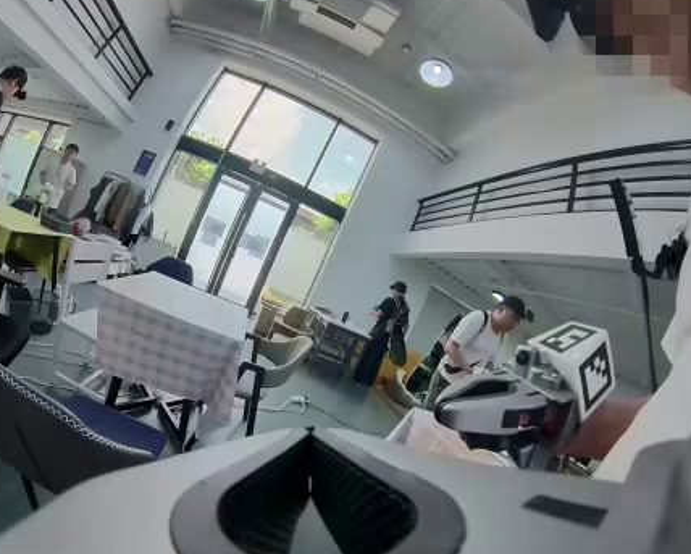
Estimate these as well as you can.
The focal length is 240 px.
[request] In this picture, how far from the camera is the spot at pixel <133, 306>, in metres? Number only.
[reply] 0.77
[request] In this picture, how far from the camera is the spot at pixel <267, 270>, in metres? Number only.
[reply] 4.41
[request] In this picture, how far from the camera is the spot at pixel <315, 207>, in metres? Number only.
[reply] 4.59
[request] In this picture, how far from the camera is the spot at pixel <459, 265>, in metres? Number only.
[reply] 4.51
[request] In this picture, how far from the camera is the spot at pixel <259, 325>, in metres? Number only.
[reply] 3.72
